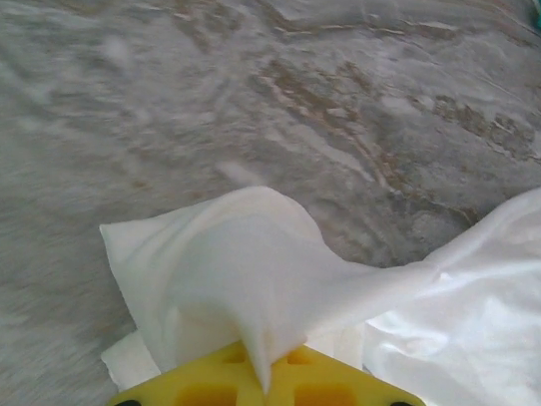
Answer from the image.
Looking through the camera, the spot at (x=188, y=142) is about 0.245 m away.
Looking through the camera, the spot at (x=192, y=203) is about 0.234 m away.
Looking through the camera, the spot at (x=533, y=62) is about 0.418 m away.
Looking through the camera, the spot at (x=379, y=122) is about 0.311 m away.
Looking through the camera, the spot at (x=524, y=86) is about 0.400 m away.
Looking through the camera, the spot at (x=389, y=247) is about 0.277 m away.
